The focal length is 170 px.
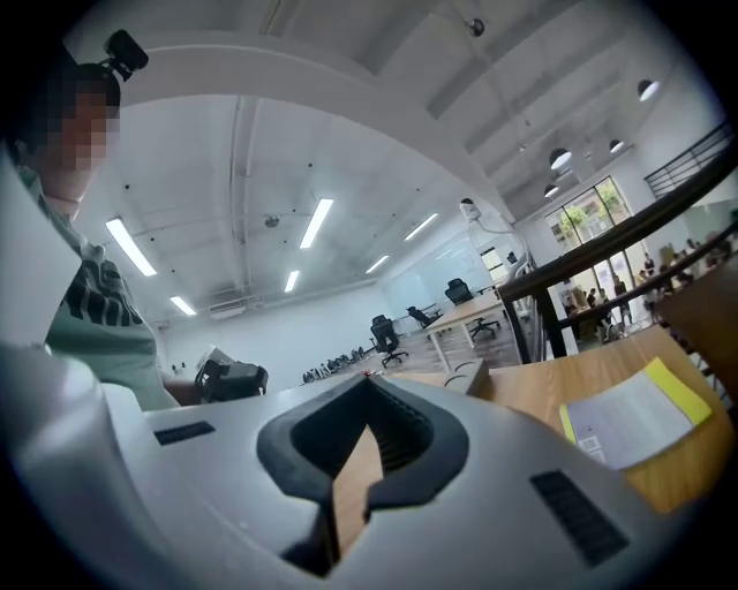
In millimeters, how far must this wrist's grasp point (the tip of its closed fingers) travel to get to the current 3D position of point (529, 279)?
764

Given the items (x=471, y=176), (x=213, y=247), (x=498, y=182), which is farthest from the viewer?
(x=498, y=182)

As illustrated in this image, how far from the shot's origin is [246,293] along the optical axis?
14.502ft

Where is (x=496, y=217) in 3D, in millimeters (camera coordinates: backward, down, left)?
(-3893, -1996, -3371)

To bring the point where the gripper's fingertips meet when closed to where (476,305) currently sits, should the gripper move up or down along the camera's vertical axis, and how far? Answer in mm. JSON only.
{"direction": "down", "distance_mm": 114}

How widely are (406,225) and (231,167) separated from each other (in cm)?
493.6

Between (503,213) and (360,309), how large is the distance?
553.3 centimetres

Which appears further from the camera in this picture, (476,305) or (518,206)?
(518,206)

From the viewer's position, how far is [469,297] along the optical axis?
3118 millimetres

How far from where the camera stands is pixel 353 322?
6.219 meters

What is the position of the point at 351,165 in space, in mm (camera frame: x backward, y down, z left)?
(-2658, -2210, 351)

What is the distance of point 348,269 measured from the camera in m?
6.570

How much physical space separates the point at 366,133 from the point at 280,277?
14.899 ft

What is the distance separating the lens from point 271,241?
3.579 metres

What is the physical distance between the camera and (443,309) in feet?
17.791

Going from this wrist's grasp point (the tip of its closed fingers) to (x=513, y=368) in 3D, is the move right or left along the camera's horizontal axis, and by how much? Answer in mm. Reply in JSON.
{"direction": "right", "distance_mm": 498}

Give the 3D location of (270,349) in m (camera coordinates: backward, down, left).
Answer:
(-4.582, 1.729, 2.969)

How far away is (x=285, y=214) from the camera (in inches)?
116.12

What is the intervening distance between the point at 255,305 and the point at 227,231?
2888 mm

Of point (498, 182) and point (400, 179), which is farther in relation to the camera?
point (498, 182)

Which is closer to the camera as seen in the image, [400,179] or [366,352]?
[400,179]

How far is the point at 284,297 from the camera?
5.172 meters

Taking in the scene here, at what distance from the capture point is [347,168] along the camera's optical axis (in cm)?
270.8

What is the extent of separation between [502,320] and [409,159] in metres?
3.699

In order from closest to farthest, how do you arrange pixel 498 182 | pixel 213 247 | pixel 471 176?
pixel 471 176 < pixel 213 247 < pixel 498 182

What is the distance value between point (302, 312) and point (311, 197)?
145.59 inches

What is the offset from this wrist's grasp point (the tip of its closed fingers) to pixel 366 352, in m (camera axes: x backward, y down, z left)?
(-5.880, 2.110, 0.171)
